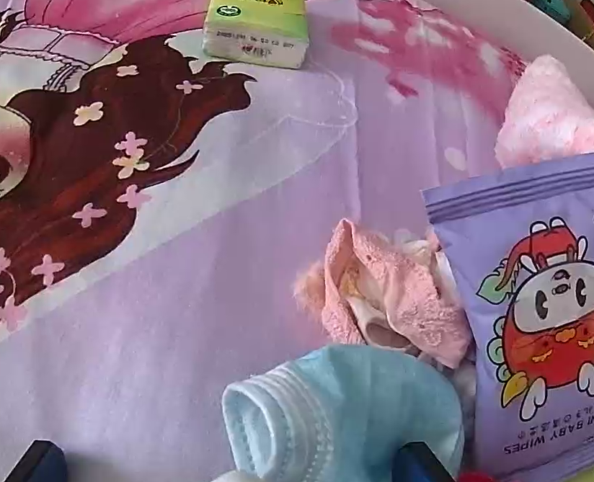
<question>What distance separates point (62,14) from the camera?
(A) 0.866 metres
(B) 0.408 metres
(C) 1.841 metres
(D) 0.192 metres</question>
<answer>D</answer>
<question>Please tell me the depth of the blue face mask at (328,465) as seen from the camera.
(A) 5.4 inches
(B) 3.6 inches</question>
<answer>B</answer>
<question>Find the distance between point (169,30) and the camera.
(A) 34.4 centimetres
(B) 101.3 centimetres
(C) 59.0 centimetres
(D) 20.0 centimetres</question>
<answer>D</answer>
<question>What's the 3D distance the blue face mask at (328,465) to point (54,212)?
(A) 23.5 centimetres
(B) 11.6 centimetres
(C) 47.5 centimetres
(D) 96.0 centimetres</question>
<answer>B</answer>
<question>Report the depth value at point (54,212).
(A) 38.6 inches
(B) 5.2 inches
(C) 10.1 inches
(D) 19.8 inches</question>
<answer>B</answer>
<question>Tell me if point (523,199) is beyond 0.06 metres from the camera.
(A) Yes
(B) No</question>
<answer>A</answer>
